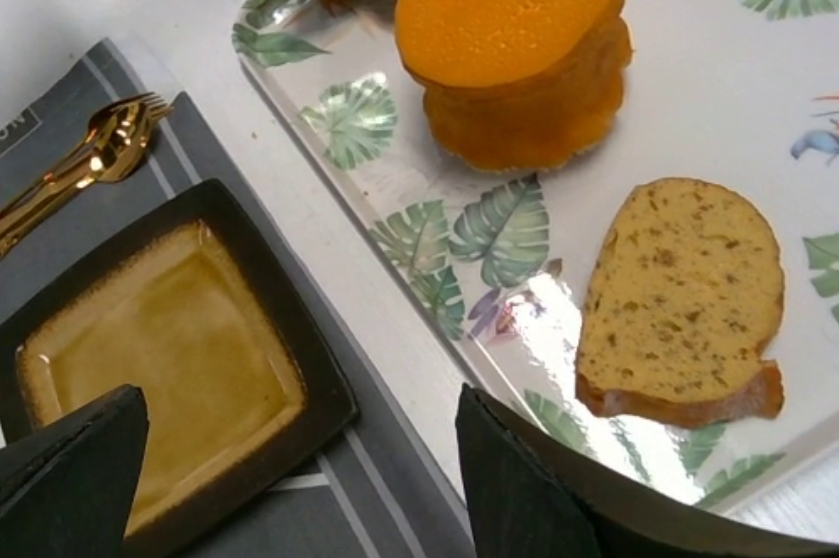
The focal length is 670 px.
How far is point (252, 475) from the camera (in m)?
0.347
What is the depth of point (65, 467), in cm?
9.9
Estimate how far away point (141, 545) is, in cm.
35.7
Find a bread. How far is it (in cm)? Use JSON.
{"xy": [680, 313], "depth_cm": 30.0}
